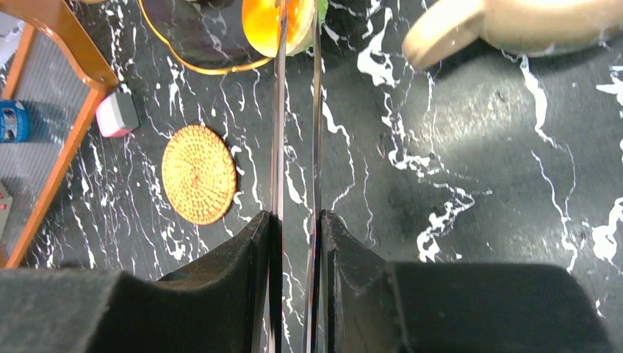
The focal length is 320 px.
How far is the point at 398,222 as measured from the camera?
0.255 metres

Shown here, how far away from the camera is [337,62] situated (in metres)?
0.264

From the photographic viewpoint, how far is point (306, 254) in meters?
0.297

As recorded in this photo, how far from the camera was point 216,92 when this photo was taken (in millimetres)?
326

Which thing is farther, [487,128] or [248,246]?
[487,128]

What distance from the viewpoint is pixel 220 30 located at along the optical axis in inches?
12.41

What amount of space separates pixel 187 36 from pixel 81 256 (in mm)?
380

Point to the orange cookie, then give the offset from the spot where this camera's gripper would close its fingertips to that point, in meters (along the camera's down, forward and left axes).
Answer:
(261, 22), offset (-0.127, 0.071, 0.028)

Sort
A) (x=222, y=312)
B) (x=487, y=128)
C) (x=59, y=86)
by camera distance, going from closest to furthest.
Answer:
(x=222, y=312) → (x=487, y=128) → (x=59, y=86)

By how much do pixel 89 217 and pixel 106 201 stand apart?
55mm

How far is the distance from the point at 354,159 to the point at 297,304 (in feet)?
0.499

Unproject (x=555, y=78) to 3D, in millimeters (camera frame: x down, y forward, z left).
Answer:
(-64, 199, -154)

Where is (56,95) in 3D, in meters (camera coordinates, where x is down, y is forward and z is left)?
(-0.117, 0.437, 0.356)

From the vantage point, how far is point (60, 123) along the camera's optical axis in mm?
441

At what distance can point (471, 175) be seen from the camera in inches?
8.95

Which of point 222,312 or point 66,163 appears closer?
point 222,312

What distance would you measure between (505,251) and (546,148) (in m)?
0.075

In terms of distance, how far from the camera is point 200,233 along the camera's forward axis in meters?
0.358
